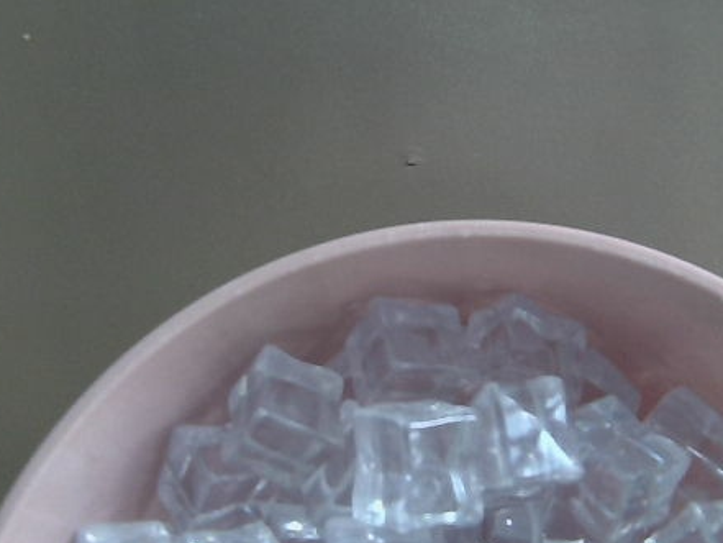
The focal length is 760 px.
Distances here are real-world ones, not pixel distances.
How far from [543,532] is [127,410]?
9.4 cm

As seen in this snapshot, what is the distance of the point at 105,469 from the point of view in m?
0.162

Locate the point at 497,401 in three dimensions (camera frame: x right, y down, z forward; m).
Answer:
(0.031, 0.029, 0.170)

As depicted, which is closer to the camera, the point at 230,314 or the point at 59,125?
the point at 230,314

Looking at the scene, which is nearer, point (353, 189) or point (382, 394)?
point (382, 394)

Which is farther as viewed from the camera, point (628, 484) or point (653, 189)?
point (653, 189)

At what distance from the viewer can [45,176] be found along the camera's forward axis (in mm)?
263

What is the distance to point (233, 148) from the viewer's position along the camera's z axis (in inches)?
10.20

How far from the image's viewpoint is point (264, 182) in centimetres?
25.6

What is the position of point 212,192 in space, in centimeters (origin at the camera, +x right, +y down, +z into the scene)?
(-5.0, -2.6, 25.7)

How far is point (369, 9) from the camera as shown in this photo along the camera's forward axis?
263 millimetres

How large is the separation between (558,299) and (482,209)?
0.290 feet

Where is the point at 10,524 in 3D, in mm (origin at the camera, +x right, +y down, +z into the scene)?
(-65, 47, 145)

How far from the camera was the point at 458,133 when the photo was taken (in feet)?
0.832

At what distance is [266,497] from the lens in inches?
6.76

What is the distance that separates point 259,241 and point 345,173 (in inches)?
1.44

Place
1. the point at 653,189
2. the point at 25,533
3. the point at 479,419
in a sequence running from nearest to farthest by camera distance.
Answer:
the point at 25,533 < the point at 479,419 < the point at 653,189

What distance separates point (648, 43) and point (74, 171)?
0.655 ft

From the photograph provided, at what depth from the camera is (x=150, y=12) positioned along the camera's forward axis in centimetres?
26.9

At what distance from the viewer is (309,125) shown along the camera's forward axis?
258 millimetres

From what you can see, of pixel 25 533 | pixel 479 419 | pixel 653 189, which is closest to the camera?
pixel 25 533

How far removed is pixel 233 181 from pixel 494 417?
0.131 meters

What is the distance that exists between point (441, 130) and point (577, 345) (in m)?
0.104
